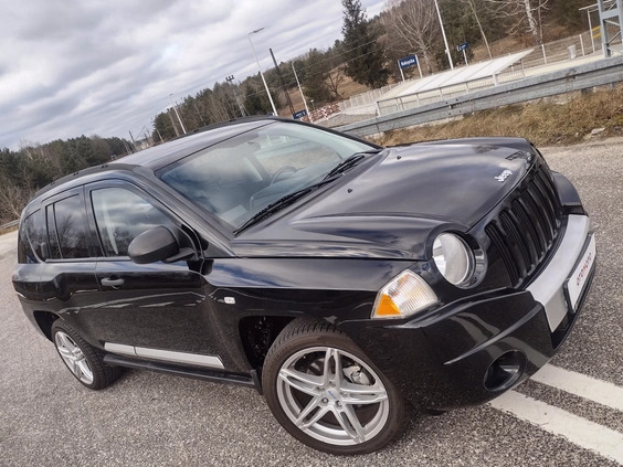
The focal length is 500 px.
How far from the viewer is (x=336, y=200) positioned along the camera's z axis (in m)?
2.83

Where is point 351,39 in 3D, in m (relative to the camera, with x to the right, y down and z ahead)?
(5.20, -25.14, 64.22)

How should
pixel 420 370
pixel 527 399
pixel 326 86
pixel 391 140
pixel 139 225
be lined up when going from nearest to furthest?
pixel 420 370 → pixel 527 399 → pixel 139 225 → pixel 391 140 → pixel 326 86

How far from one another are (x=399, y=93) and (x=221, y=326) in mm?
41844

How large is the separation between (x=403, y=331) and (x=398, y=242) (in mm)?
392

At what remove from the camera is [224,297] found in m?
2.61

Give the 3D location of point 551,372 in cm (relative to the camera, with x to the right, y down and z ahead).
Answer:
(131, 76, 274)

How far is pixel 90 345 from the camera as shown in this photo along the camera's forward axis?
13.3 feet

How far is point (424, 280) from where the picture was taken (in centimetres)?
211

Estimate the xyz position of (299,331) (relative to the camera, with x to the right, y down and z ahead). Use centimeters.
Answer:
(-6, 47, 239)

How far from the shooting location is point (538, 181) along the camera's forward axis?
2857 millimetres

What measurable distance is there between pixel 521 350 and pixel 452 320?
1.30 ft

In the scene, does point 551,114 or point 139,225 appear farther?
point 551,114

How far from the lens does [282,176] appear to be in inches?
133

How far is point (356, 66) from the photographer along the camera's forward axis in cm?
6448

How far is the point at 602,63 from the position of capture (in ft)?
24.2

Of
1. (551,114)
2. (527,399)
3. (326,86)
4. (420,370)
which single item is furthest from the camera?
(326,86)

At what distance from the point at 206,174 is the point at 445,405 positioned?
1.94 meters

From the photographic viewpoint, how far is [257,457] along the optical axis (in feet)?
9.27

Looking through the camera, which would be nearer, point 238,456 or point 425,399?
point 425,399

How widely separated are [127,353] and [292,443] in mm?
1487

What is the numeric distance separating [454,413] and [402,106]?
73.6 ft
